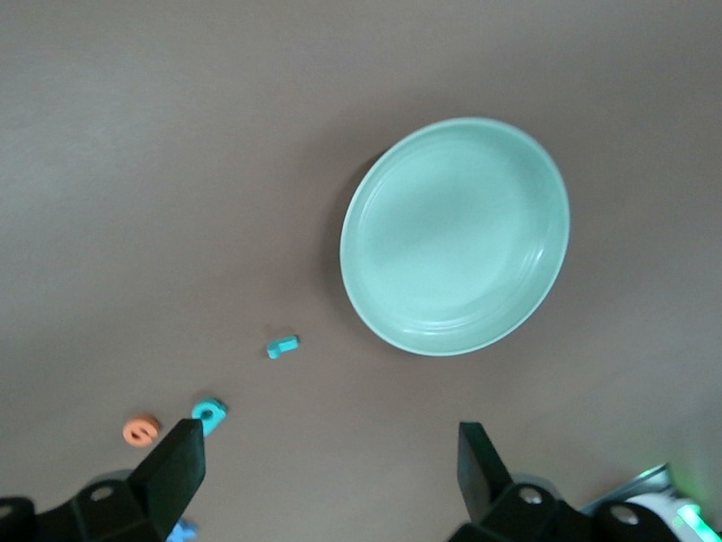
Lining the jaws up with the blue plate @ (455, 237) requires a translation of nine centimetres to the right and six centimetres up.
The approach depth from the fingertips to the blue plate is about twenty-two centimetres.
